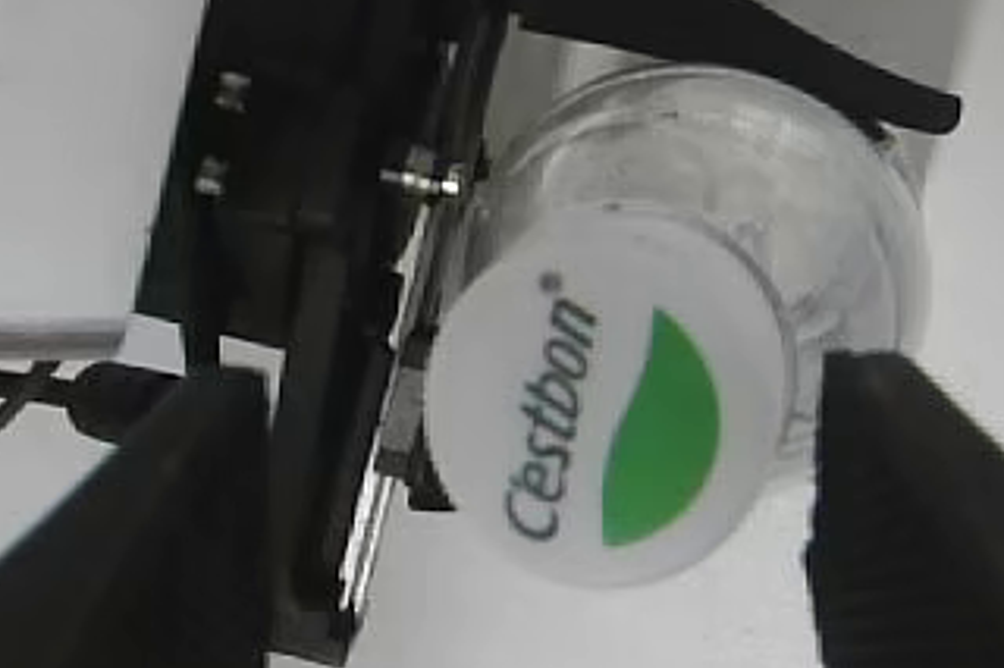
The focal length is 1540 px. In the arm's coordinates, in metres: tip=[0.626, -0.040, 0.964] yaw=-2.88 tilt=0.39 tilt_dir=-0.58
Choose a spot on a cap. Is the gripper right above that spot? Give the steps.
Cap: pixel (607, 412)
Where the gripper would land: (564, 448)
Gap right in the image ≈ 0.003 m
Gap up in the image ≈ 0.003 m
Image right, in the arm's axes = (cos(yaw), sin(yaw)) = (cos(-2.88), sin(-2.88)) = (-0.966, -0.259)
Image up, in the arm's axes = (-sin(yaw), cos(yaw)) = (0.259, -0.966)
Move = gap right × image right + gap up × image up = 0.003 × (-0.966, -0.259) + 0.003 × (0.259, -0.966) = (-0.002, -0.004) m
Goal = tip + move = (0.626, -0.040) + (-0.002, -0.004) = (0.624, -0.044) m
Length of the move = √((-0.002)² + (-0.004)²) = 0.004 m
Lined up (within 0.02 m)? 0.004 < 0.02, so yes
